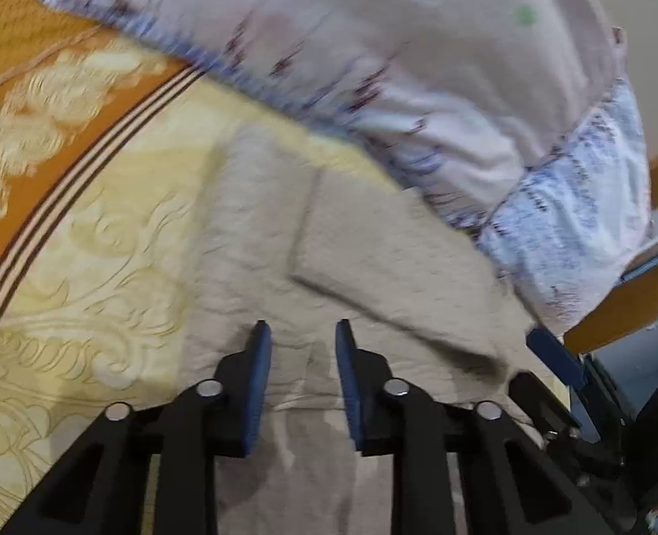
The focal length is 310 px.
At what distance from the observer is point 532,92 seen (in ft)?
0.679

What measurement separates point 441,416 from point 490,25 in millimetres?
246

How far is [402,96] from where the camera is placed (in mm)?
209

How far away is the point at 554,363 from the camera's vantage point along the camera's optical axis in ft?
0.521

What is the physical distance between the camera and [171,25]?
5.89 inches

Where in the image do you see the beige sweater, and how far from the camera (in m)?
[357,249], 0.194 m

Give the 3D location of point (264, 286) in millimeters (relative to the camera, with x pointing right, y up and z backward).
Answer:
(-31, -9, -146)

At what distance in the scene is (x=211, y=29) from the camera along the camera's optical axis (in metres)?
0.155

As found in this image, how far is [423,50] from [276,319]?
0.206 metres

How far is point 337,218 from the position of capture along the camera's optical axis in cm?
19.2

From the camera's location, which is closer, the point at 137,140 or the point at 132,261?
the point at 132,261

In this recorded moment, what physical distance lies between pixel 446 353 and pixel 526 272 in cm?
22.7

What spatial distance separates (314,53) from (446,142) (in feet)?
0.441

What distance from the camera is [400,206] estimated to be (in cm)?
25.0

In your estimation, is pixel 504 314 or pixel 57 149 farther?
pixel 504 314

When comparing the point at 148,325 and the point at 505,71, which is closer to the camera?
the point at 148,325

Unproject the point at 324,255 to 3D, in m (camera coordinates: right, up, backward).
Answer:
(-0.002, 0.007, -0.174)

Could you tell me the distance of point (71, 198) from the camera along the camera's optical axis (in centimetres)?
10.1
